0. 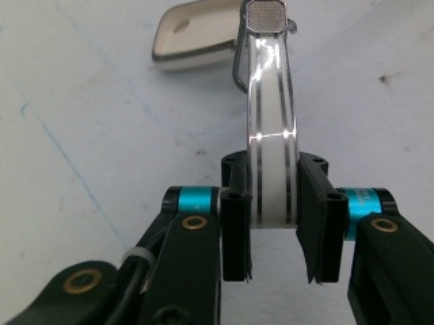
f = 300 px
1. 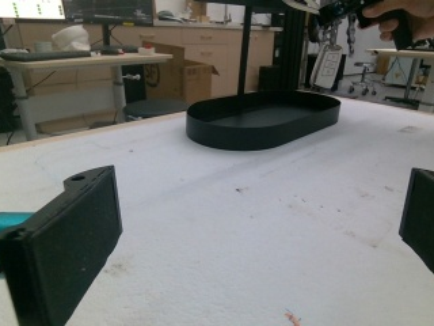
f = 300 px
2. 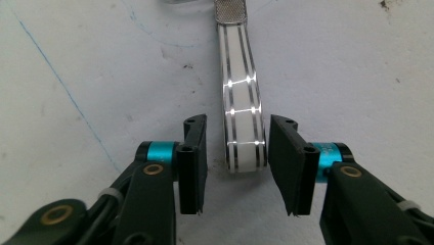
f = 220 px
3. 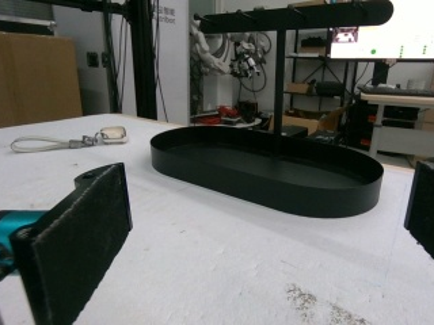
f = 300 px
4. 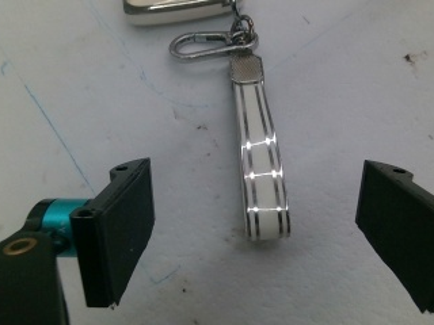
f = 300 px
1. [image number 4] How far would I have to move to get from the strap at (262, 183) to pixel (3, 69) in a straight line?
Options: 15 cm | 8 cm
15 cm
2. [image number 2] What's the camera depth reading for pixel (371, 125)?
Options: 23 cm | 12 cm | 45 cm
12 cm
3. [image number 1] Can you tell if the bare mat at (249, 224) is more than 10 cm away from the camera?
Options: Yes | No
Yes
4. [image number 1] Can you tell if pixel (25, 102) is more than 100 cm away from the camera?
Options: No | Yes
Yes
